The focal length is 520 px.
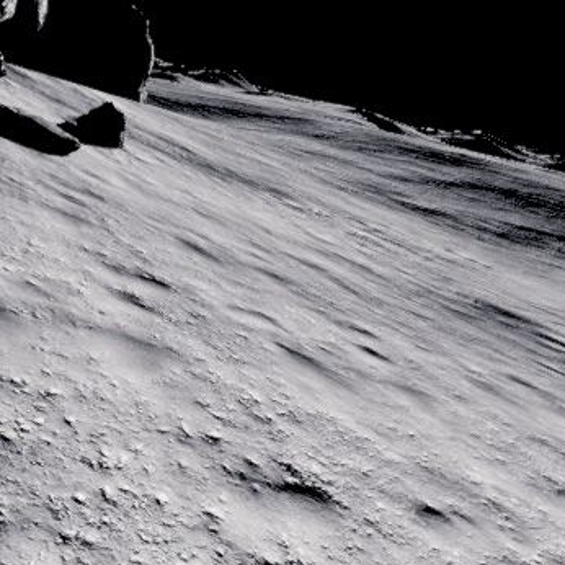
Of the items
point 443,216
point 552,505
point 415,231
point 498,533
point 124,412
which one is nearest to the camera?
point 124,412

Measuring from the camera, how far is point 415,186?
158ft

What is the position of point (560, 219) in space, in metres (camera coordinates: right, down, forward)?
(22.89, -4.62, 49.32)

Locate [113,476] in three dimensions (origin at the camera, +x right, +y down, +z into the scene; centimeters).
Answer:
(-110, 126, 314)

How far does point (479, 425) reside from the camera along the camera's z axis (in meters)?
7.50

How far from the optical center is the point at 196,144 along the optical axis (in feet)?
103

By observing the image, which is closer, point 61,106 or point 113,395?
point 113,395

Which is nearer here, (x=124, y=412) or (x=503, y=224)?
(x=124, y=412)

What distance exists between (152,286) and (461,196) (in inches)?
1794

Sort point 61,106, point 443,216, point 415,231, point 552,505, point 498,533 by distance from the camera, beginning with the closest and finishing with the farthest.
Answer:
point 498,533
point 552,505
point 61,106
point 415,231
point 443,216

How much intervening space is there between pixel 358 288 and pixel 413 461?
8085mm

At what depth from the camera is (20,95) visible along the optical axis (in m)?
19.3

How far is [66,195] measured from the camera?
372 inches

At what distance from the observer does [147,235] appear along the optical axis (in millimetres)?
9437

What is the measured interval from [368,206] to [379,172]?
62.4ft

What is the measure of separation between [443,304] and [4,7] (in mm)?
15167

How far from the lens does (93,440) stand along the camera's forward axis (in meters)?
3.39

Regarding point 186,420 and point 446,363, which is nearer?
point 186,420

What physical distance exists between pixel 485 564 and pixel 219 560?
8.34 ft

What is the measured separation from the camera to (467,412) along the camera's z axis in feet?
25.7

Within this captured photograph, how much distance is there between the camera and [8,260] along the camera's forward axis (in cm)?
561

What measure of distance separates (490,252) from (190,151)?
1709 cm

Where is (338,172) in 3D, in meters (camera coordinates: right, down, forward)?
(4.05, -8.15, 44.03)
